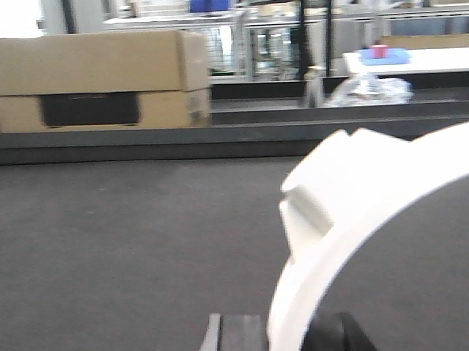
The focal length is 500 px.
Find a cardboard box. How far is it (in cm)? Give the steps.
Location: (95, 76)
Endpoints: (95, 33), (98, 129)
Apparent span = sqrt((98 - 95)**2 + (129 - 33)**2) = 96 px
Physical span ~ 20.4 cm
Distance = focal length * physical span / apparent span = 500 * 20.4 / 96 = 106.2 cm
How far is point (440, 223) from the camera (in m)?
0.828
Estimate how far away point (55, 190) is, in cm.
103.8
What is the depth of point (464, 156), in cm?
8.9
